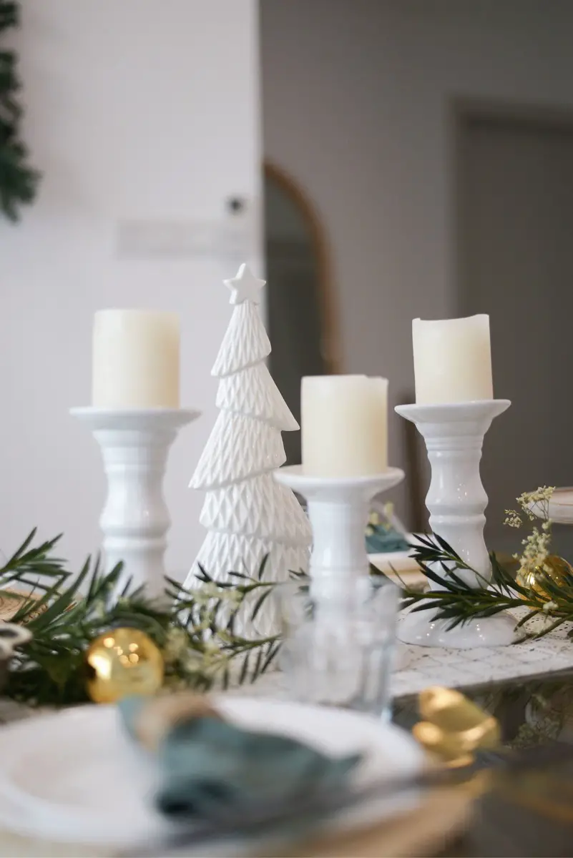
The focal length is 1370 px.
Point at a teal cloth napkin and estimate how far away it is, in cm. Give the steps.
Location: (233, 767)
Edges: (132, 736), (347, 777)
Apparent size = √((347 − 132)² + (777 − 736)²) = 219 px
True size ≈ 12.5 cm
Depth = focal length × true size ÷ apparent size = 1370 × 12.5 ÷ 219 = 78.2 cm
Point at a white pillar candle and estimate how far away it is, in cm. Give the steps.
Location: (344, 425)
Edges: (343, 376), (345, 476)
Apparent size = √((345 − 343)² + (476 − 376)²) = 100 px
True size ≈ 7.6 cm
Depth = focal length × true size ÷ apparent size = 1370 × 7.6 ÷ 100 = 104.1 cm
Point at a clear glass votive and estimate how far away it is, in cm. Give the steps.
Location: (340, 645)
Edges: (334, 597), (349, 707)
Apparent size = √((349 − 334)² + (707 − 597)²) = 111 px
True size ≈ 7.6 cm
Depth = focal length × true size ÷ apparent size = 1370 × 7.6 ÷ 111 = 93.8 cm
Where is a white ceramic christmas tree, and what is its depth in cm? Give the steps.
Location: (247, 460)
Edges: (242, 265), (257, 630)
Apparent size = √((257 − 242)² + (630 − 265)²) = 365 px
True size ≈ 31.3 cm
Depth = focal length × true size ÷ apparent size = 1370 × 31.3 ÷ 365 = 117.5 cm
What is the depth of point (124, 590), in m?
1.074
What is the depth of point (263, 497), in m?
1.165
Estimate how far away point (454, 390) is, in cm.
118.4
